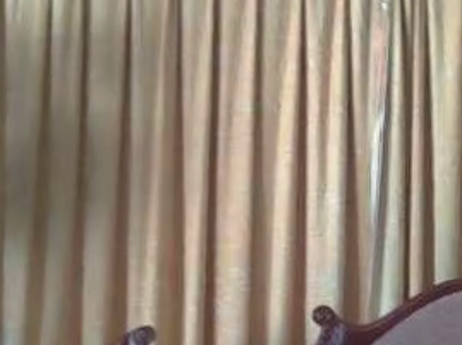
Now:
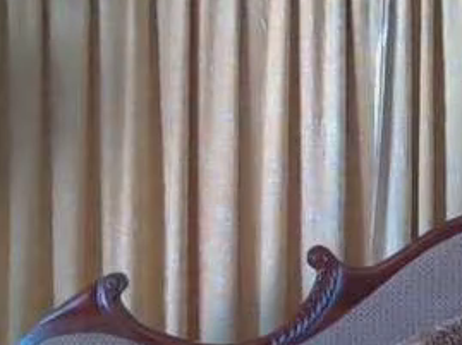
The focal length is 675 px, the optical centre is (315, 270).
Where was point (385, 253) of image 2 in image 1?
[380, 312]
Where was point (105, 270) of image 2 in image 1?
[131, 323]
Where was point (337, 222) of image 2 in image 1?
[338, 284]
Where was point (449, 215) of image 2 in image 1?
[436, 280]
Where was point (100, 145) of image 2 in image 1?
[128, 210]
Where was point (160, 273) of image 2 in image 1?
[179, 326]
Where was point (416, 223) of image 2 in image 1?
[408, 287]
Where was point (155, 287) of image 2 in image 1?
[175, 338]
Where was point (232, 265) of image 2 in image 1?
[244, 319]
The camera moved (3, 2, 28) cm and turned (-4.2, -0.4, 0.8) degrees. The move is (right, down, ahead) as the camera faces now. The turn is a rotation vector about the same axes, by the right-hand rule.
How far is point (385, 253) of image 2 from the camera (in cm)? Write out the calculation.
In image 1: (380, 312)
Lens distortion: small
Without the rotation = (380, 312) rotated by (4.2, 0.4, -0.8) degrees = (385, 262)
Shift in y = 262 - 253 = 9 px, too small to triangulate
Depth ≈ 224.7 cm
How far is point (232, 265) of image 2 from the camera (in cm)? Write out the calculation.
In image 1: (244, 319)
Lens distortion: small
Without the rotation = (244, 319) rotated by (4.2, 0.4, -0.8) degrees = (249, 270)
Shift in x = 249 - 232 = 17 px
Pixels from centre = 249 - 315 = -66 px
Depth = (focal length × move right - pixels from centre × move ahead) / shift = (675 × 3 - (-66) × 28) / 17 = (2025 - (-1848)) / 17 = 3873 / 17 = 227.8 cm
